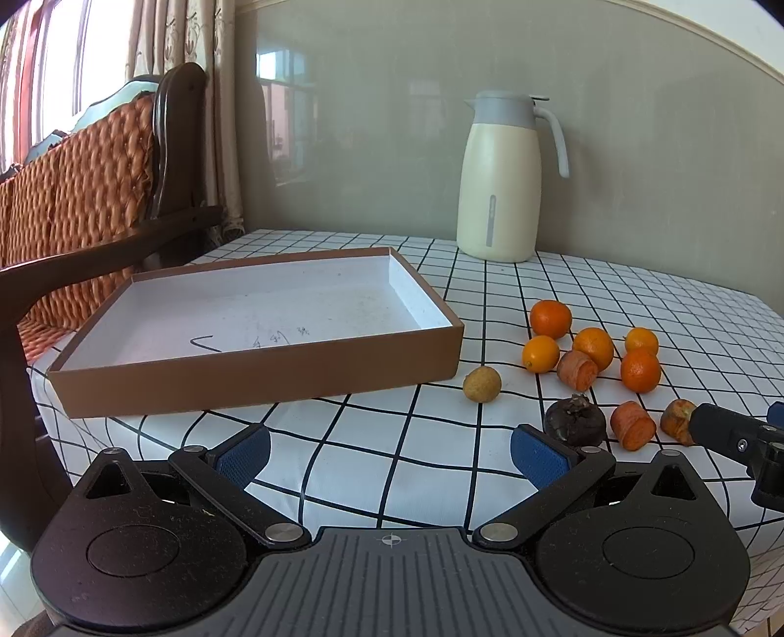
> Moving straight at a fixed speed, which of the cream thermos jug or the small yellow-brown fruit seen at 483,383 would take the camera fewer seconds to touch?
the small yellow-brown fruit
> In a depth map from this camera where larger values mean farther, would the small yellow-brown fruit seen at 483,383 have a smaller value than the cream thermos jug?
yes
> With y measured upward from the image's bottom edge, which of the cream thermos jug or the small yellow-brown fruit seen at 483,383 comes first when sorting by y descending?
the cream thermos jug
